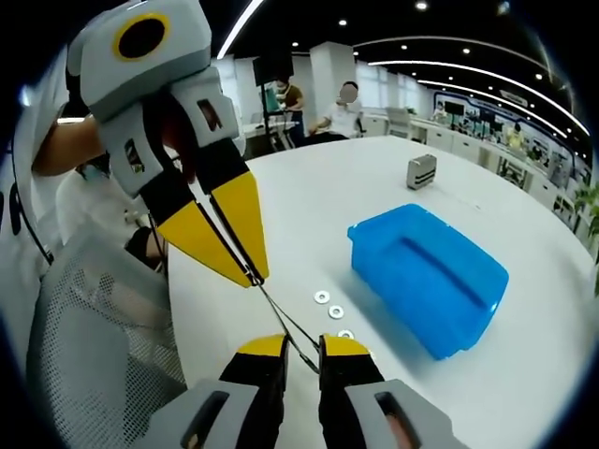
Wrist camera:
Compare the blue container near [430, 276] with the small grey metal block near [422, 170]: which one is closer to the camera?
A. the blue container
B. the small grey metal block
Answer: A
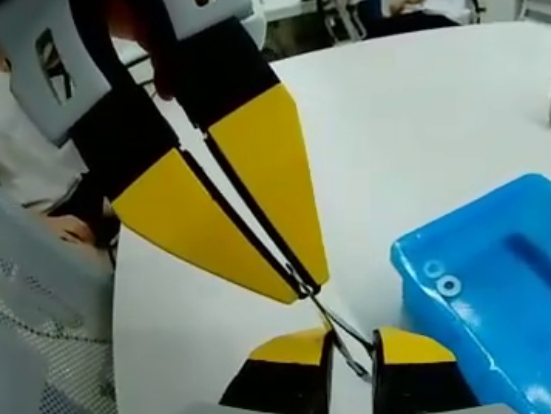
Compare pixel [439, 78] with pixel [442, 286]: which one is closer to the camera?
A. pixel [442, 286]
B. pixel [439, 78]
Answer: A
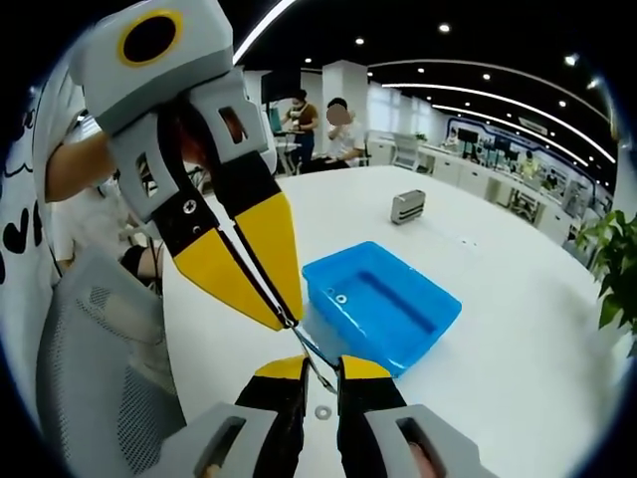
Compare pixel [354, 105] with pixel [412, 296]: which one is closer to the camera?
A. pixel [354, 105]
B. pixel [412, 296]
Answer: B
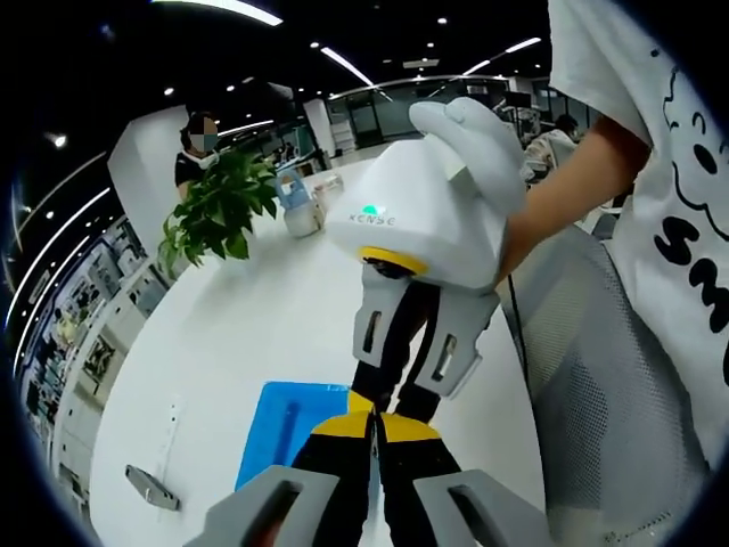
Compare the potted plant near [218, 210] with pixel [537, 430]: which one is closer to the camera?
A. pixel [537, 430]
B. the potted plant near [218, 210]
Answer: A
